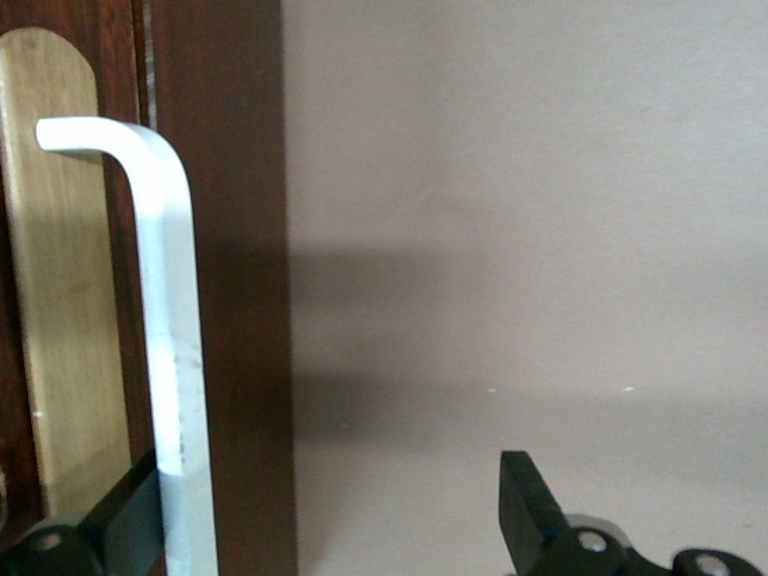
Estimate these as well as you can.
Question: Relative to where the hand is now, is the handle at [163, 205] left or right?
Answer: left

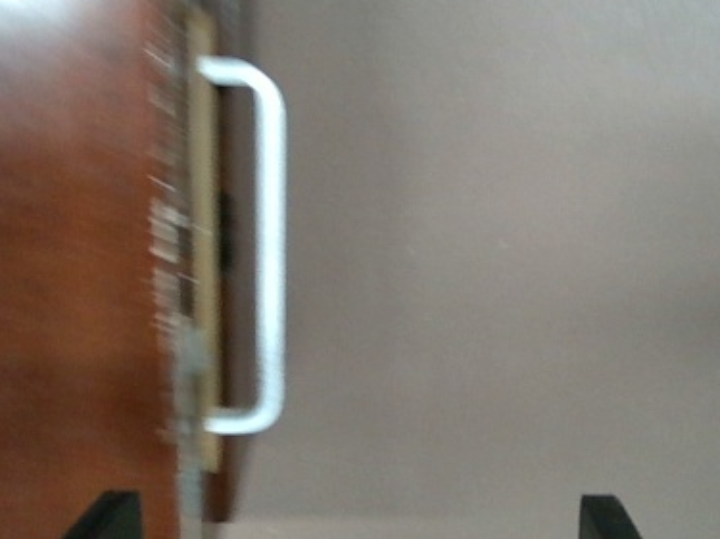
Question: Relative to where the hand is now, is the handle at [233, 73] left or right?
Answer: left

